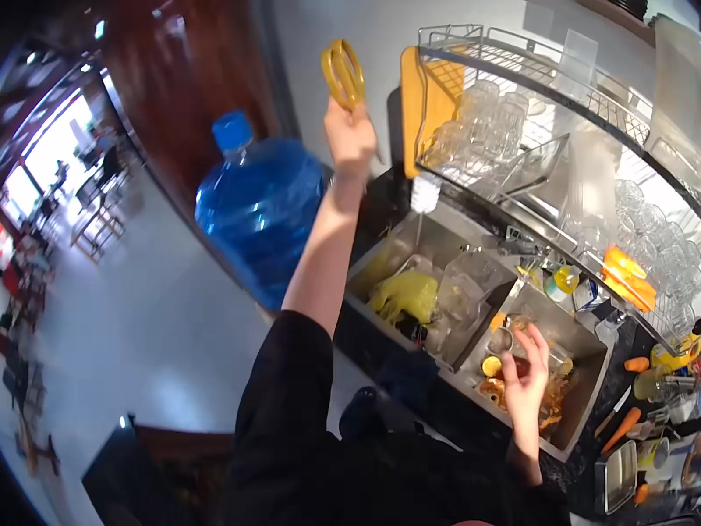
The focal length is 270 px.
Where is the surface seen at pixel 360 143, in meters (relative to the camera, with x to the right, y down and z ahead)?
(0.010, -0.135, 0.283)

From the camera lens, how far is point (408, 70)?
1.355ft

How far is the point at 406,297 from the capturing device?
2.830 ft

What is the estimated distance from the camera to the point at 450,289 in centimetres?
86.5

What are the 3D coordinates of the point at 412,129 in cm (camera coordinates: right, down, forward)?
(13.0, -29.3, 52.5)

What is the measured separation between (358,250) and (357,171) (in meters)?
0.502

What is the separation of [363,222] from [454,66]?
1.692 feet

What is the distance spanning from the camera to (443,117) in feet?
1.838

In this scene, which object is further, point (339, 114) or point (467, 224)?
point (467, 224)

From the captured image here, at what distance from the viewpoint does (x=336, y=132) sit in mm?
285

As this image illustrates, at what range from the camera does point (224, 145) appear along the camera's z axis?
381 millimetres

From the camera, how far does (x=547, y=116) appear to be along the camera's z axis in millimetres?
462

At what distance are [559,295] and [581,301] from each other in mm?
93

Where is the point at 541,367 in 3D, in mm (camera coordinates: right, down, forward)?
(257, 143, 277)

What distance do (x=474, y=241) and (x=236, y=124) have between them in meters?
0.713

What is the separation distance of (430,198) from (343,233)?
545 mm

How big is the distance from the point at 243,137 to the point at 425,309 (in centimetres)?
71.0

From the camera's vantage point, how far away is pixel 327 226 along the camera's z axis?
11.77 inches

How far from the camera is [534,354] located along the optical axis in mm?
293
